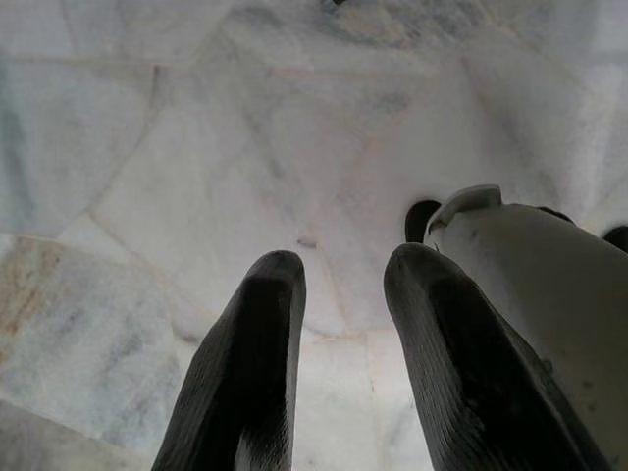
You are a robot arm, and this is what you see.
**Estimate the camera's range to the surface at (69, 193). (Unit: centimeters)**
74.0 cm

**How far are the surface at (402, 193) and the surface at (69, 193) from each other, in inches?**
23.9 in

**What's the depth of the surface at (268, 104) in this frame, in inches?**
26.1 in

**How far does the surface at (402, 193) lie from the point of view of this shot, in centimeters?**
63.5 cm

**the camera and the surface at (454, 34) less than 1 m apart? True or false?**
True

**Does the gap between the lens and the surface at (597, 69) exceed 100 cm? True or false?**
False

